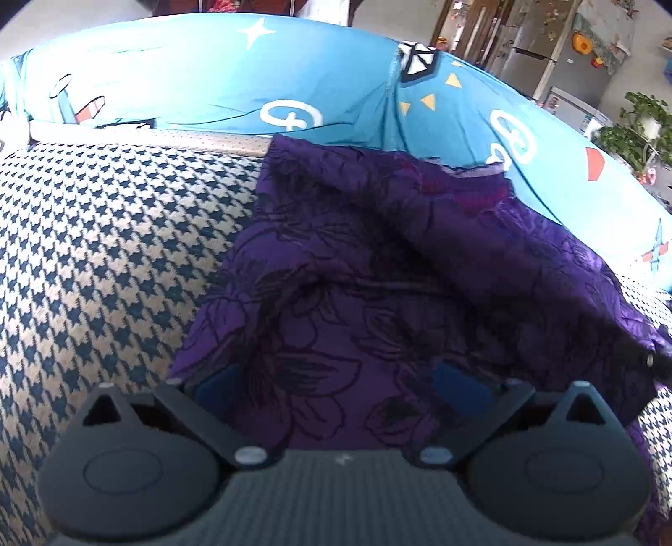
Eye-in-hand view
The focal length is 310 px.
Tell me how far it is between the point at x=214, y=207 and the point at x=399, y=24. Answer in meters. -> 4.005m
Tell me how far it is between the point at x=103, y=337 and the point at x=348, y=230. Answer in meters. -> 0.205m
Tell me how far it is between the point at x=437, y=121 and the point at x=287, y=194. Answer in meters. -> 0.222m
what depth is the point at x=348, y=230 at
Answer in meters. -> 0.252m
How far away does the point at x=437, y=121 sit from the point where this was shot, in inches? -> 13.3in
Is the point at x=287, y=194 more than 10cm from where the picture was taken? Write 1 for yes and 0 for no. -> 1
